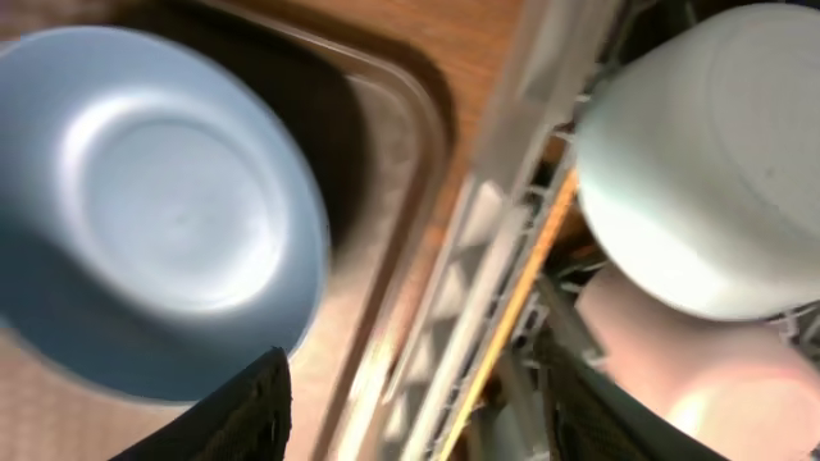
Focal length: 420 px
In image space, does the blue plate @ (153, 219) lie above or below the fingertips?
The blue plate @ (153, 219) appears above the fingertips in the picture.
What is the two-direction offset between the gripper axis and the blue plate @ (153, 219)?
It's 6.3 inches to the left and 1.2 inches down in the gripper's frame.
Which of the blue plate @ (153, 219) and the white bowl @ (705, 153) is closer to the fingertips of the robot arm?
The closer one is the white bowl.
